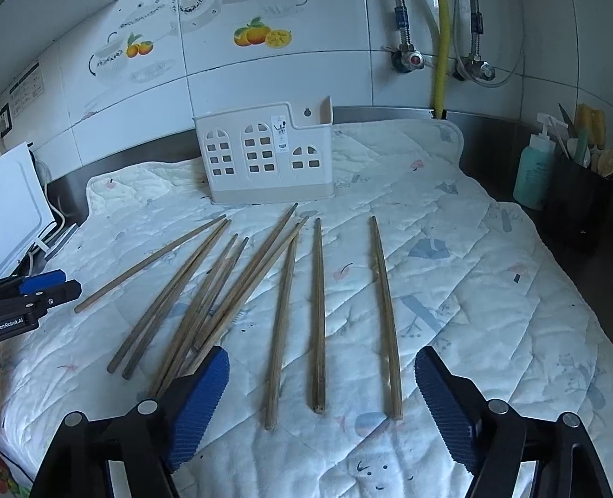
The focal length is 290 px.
What's the depth of the point at column 147, row 256 in this frame in cm? ~33.1 centimetres
Which one is closer up, the point at column 229, row 61 or the point at column 265, row 371? The point at column 265, row 371
Depth to the point at column 335, row 391, please. Use cm. ~16.5 centimetres
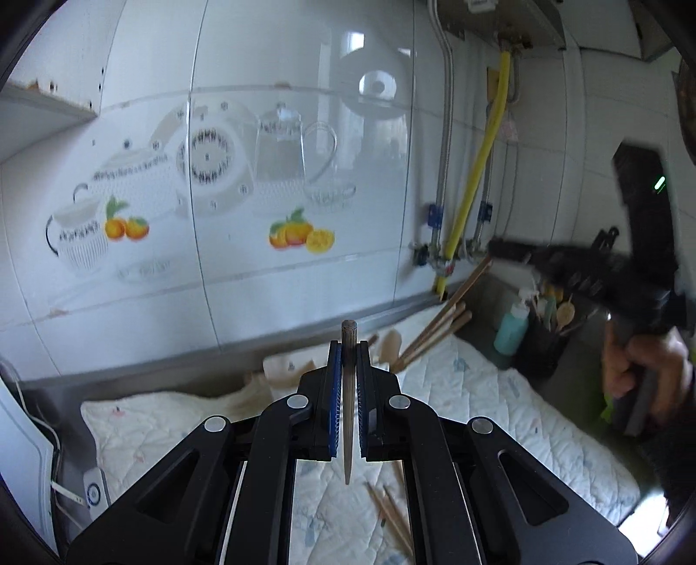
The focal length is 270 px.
What's the depth of the point at column 390, row 250 in this frame in cm? ~46.8 centimetres
Which one is closer up, the point at column 573, row 325 or the point at column 232, row 181? The point at column 232, row 181
Depth to the point at column 425, row 167, please. Use cm. ~43.2 centimetres
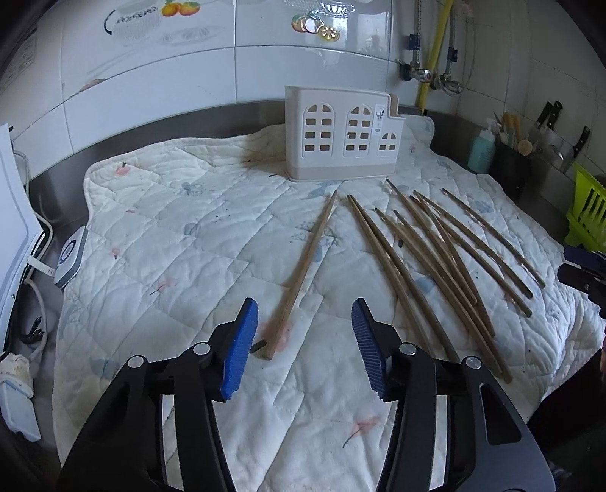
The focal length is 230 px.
What's the depth of the point at column 288, row 421 in this frame in cm? ~11.3 centimetres
Which one is closer up, the point at column 161, row 357 or the point at column 198, row 76? The point at column 161, row 357
Depth to the point at column 492, row 319, please. Use cm. ~16.2 centimetres
